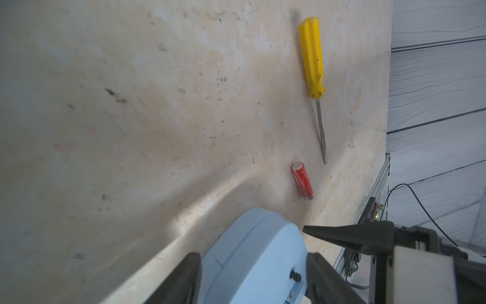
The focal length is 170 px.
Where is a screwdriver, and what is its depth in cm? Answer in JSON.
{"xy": [312, 58], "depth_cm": 16.0}
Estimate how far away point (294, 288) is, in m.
0.14
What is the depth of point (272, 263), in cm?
11.2
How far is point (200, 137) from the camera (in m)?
0.11
